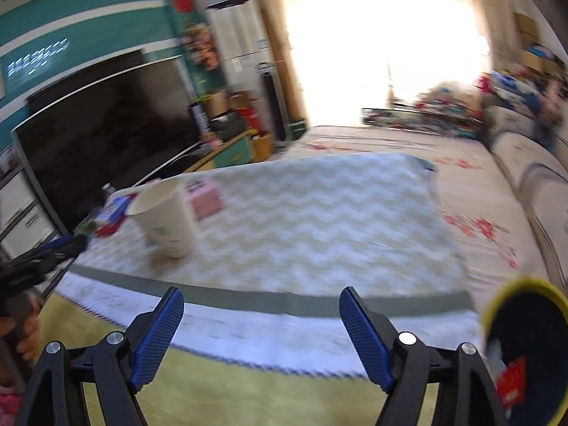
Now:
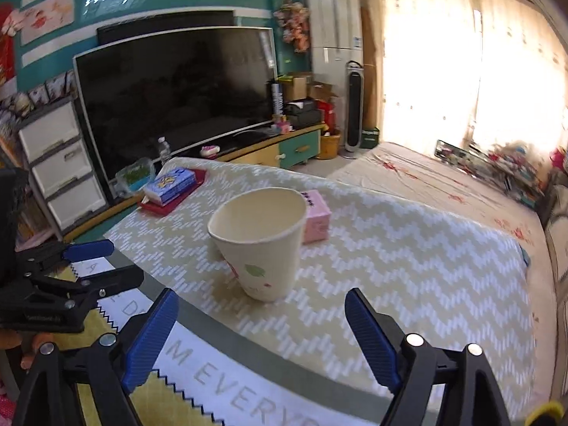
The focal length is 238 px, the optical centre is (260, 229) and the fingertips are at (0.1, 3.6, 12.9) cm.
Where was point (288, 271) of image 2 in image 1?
[186, 228]
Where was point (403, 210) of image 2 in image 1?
[278, 167]
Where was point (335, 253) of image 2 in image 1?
[229, 213]
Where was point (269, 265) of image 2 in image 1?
[166, 223]
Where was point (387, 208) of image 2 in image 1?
[265, 170]
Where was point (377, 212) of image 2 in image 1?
[259, 175]
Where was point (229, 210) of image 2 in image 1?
[139, 200]
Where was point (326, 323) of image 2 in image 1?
[223, 256]
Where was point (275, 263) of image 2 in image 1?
[171, 222]
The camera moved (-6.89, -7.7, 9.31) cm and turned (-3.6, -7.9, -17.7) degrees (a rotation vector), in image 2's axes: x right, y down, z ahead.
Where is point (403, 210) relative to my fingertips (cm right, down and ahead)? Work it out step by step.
In image 1: (278, 167)
Lens distortion: too large to triangulate
Estimated depth ≈ 27.1 cm
Right of the camera ≈ 18.7 cm
Down from the camera ≈ -2.5 cm
From the fingertips = (right, down, depth) − fingertips = (18.7, -2.5, 27.1) − (0.1, 3.6, 12.9) = (18.6, -6.1, 14.2) cm
Would closing now pinch that exact spot? no
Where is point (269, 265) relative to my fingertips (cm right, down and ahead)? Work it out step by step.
In image 1: (166, 223)
Lens distortion: small
With the camera's turn undone = (166, 223) rotated by (3.6, 7.9, 17.7) degrees = (209, 186)
Parallax in y = 186 − 265 = -79 px
Pixels from centre = 186 − 229 = -43 px
Depth = (focal length × move down − pixels from centre × move ahead) ÷ parallax = (238 × (-7.7) − (-43) × 9.31) ÷ (-79) = (-1832.6 − (-400.33)) ÷ (-79) = -1432.27 ÷ (-79) = 18.1 cm
Right of the camera = (x − centre x) × depth ÷ focal length = (269 − 260) × 18.1 ÷ 238 = 0.7 cm
Down from the camera = (y − centre y) × depth ÷ focal length = (265 − 229) × 18.1 ÷ 238 = 2.7 cm
From the fingertips = (right, down, depth) − fingertips = (0.7, 2.7, 18.1) − (0.1, 3.6, 12.9) = (0.6, -0.9, 5.2) cm
Would closing now pinch that exact spot? no
